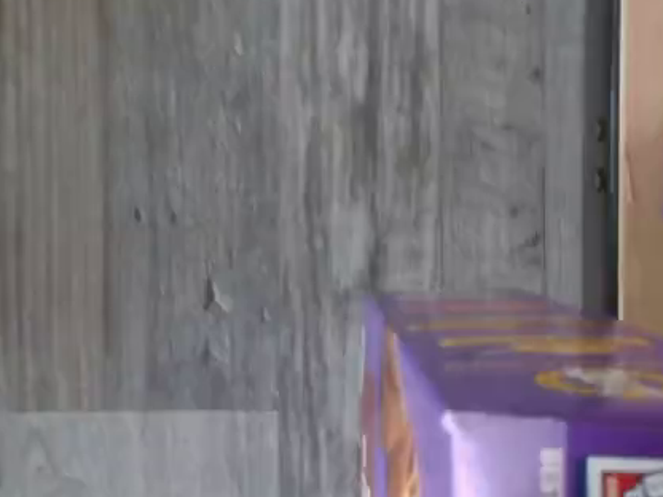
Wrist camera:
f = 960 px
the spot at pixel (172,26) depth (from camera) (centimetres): 44.1
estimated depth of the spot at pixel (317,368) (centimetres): 44.1
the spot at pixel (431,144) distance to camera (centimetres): 44.0
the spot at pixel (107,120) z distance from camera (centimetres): 44.2
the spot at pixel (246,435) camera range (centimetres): 44.2
